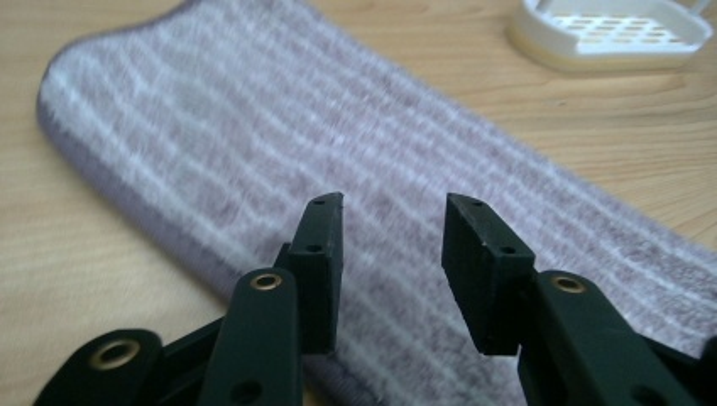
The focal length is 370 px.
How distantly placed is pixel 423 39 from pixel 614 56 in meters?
0.137

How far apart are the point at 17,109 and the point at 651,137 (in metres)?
0.334

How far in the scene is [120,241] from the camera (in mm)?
128

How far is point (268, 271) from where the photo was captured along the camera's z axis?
7.2cm

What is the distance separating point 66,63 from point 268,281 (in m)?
0.164

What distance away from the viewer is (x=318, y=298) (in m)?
0.077

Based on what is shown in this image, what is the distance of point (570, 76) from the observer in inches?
9.92

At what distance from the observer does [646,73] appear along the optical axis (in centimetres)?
27.6

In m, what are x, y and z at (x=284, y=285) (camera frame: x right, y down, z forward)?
(-0.014, 0.015, 0.068)

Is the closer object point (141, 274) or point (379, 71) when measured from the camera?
point (141, 274)

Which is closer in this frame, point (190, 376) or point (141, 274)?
point (190, 376)

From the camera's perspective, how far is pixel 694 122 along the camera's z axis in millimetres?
248

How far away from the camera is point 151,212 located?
133mm

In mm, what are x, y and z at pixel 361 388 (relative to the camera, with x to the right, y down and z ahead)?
(1, 56, 111)

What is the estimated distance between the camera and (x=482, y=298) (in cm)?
8.0

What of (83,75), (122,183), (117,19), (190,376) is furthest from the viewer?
(117,19)

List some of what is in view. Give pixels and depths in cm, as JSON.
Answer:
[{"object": "fabric", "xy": [339, 159], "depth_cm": 16.5}]

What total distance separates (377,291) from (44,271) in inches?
4.26
